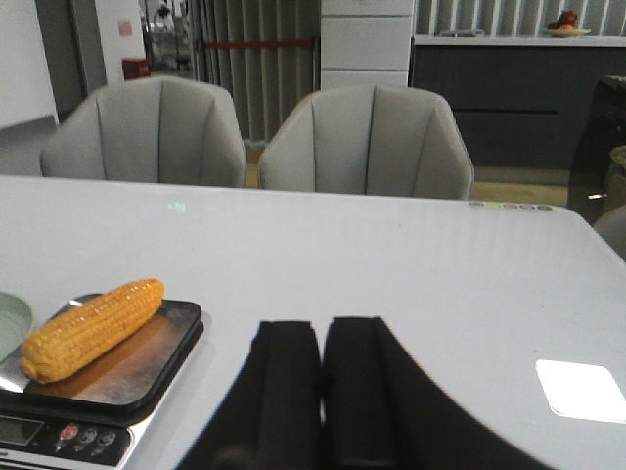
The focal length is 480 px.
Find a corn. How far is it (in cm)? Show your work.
Pixel: (76, 337)
Edge pixels: (79, 307), (107, 349)
Span in the image = sqrt((107 - 79)^2 + (349 - 307)^2) = 50 px
Actual span ≈ 4.2 cm
Distance from the camera = focal length * actual span / span in the image = 480 * 4.2 / 50 = 40.3 cm
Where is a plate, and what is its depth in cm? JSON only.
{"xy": [16, 315], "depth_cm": 50.4}
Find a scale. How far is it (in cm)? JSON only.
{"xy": [83, 421], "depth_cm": 36.0}
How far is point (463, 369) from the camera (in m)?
0.45
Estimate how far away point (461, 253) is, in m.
0.66
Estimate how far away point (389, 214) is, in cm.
78.7
